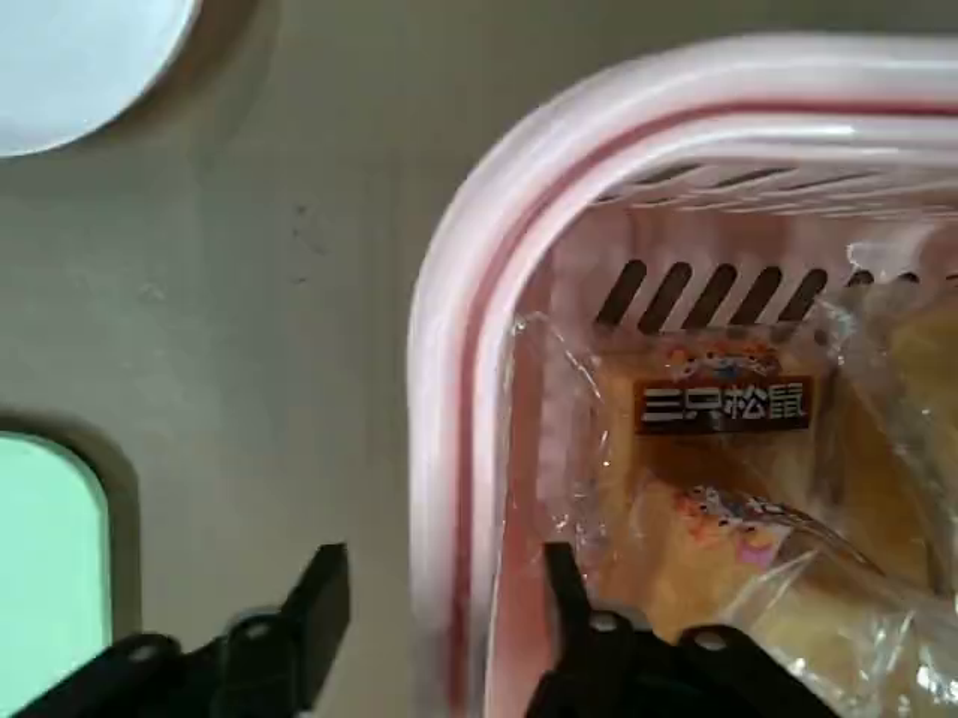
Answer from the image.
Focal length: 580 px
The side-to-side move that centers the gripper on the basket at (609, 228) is 0.06 meters to the right.
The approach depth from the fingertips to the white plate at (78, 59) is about 0.08 meters.
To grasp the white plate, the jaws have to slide left.
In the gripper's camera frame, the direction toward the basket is up.
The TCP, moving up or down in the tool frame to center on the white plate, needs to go 0.16 meters up.
